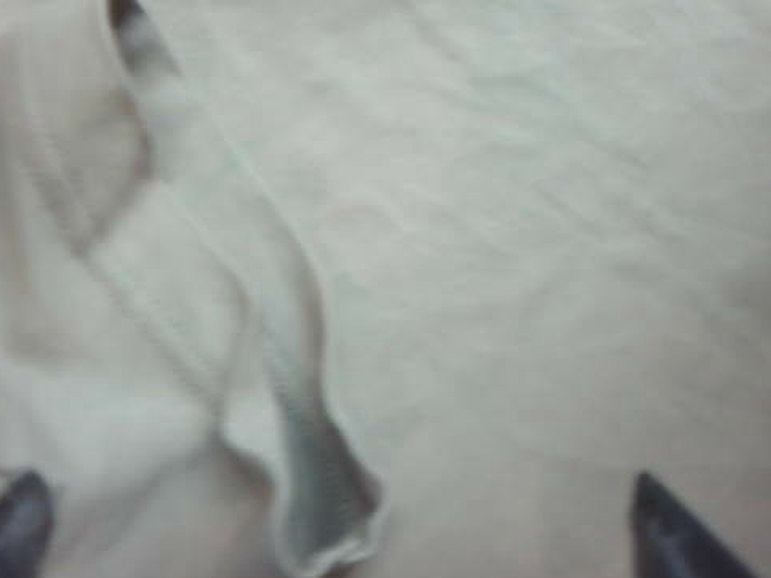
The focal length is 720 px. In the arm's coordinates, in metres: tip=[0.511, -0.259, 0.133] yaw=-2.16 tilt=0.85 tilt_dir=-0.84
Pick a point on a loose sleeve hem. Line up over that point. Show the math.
Loose sleeve hem: pixel (200, 237)
Where the gripper would land: (265, 471)
Offset right in the image: about -0.020 m
Offset up in the image: about 0.052 m
Image right, in the arm's axes = (cos(yaw), sin(yaw)) = (cos(-2.16), sin(-2.16)) = (-0.556, -0.831)
Image up, in the arm's axes = (-sin(yaw), cos(yaw)) = (0.831, -0.556)
Move = offset right * image right + offset up * image up = -0.020 * (-0.556, -0.831) + 0.052 * (0.831, -0.556) = (0.054, -0.012) m
New position = tip + move = (0.511, -0.259) + (0.054, -0.012) = (0.565, -0.271) m
Length of the move = sqrt(0.054^2 + (-0.012)^2) = 0.055 m
Lined up before moving (within 0.02 m)? 0.055 >= 0.02, so no
